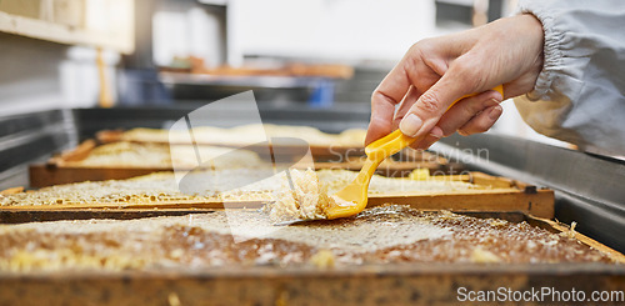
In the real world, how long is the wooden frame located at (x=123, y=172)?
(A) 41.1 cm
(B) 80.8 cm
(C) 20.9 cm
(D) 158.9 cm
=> (A) 41.1 cm
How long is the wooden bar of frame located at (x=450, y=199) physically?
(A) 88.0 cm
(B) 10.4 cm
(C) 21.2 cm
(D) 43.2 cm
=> (D) 43.2 cm
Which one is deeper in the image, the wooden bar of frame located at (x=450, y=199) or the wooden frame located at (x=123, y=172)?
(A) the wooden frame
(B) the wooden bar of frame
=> (A) the wooden frame
